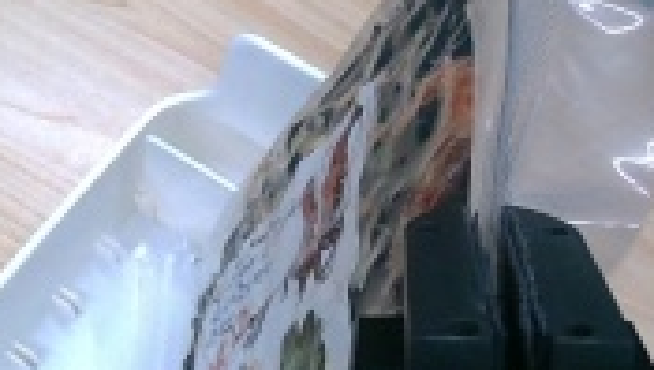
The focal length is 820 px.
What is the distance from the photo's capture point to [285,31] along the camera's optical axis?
1.294ft

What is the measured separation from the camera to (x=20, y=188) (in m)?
0.34

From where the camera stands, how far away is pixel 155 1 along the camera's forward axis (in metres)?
0.39

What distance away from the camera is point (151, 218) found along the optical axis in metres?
0.32

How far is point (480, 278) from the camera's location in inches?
3.57

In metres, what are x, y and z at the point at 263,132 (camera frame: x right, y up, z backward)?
(-0.023, 0.019, -0.311)

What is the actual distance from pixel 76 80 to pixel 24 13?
4.1cm

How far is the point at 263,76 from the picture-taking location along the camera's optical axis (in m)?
0.29

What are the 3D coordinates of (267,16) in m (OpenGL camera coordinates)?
(-0.027, 0.079, -0.396)

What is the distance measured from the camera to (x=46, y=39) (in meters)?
0.37

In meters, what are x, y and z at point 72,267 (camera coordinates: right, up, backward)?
(-0.092, -0.031, -0.308)

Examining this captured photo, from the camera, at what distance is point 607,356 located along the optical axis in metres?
0.07

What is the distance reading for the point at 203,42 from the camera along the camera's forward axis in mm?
385

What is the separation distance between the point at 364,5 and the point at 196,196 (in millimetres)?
157
